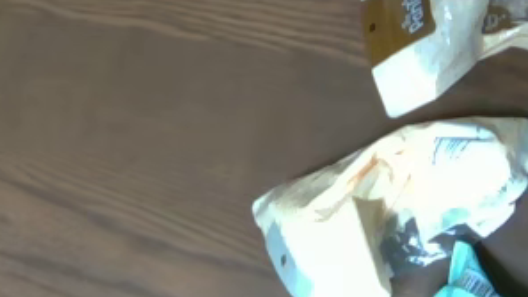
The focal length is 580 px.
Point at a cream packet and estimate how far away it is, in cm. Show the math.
Location: (365, 221)
Edges: (288, 290), (489, 117)
Size in the image = sqrt((489 - 288)^2 + (290 - 117)^2) = 265 px
True size ≈ 18.3 cm
Depth = focal length * true size / size in the image = 580 * 18.3 / 265 = 40.1 cm
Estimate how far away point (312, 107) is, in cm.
48.8
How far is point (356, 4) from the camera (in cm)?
50.5
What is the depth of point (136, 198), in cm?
52.9
